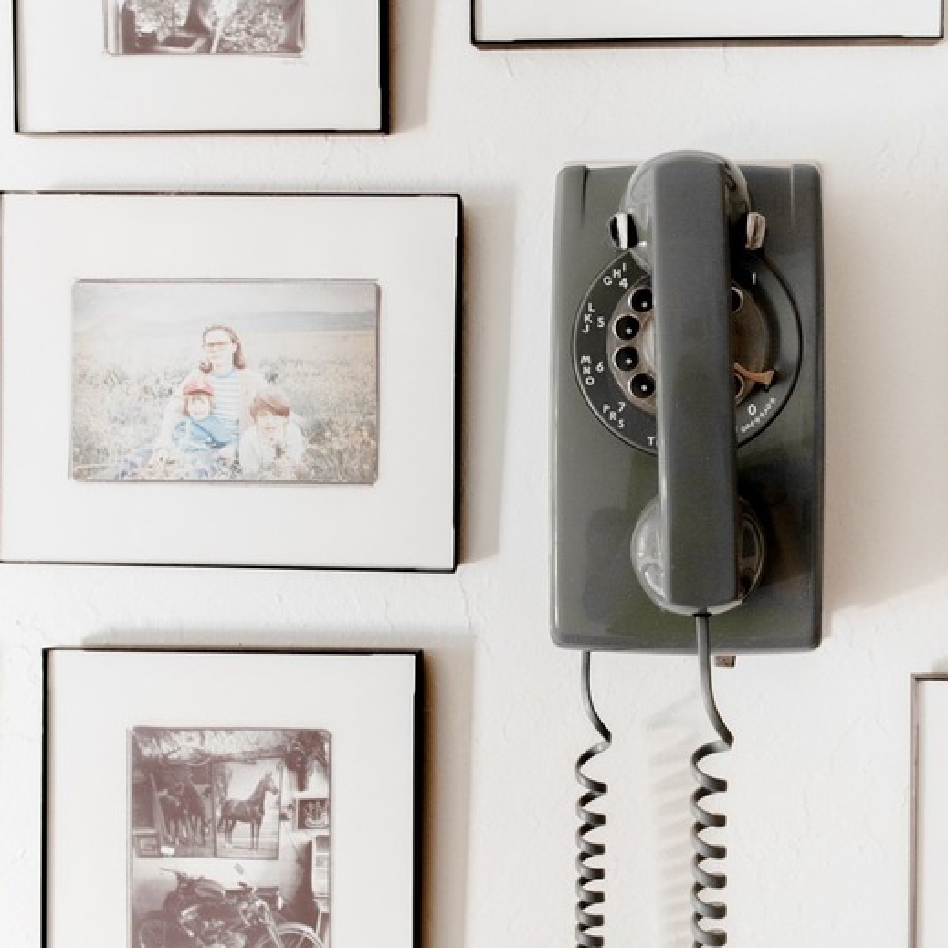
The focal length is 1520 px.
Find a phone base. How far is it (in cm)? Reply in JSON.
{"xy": [632, 472], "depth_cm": 69.2}
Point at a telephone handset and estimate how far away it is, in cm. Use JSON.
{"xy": [687, 404], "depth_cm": 64.1}
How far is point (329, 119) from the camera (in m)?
0.741
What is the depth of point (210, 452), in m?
0.744
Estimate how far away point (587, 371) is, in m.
0.696
